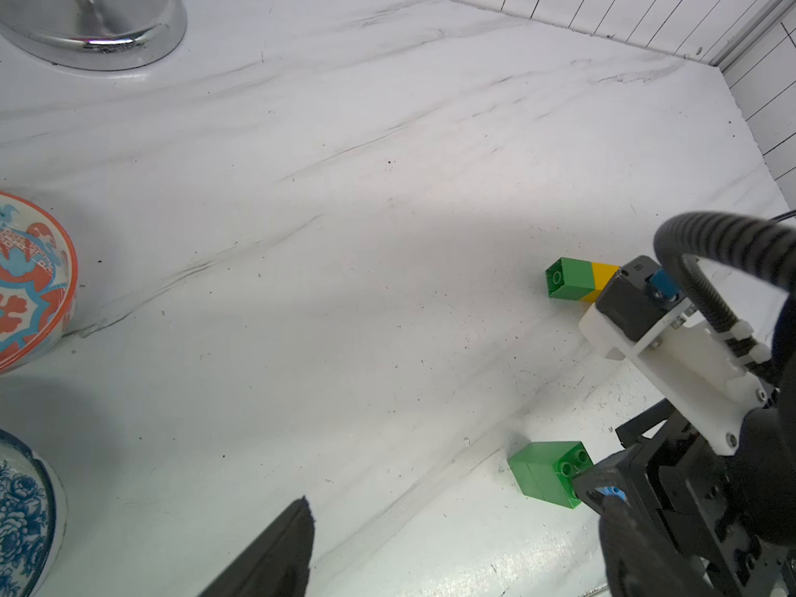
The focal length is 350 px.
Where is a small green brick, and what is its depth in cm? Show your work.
Pixel: (544, 466)
Edge pixels: (540, 498), (556, 441)
Apparent size = sqrt((556 - 540)^2 + (498 - 441)^2) = 59 px
Physical size ≈ 4.9 cm
Distance = focal length * physical size / apparent size = 350 * 4.9 / 59 = 29.1 cm
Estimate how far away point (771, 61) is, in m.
0.63
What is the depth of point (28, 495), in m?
0.19
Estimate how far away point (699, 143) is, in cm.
58.5
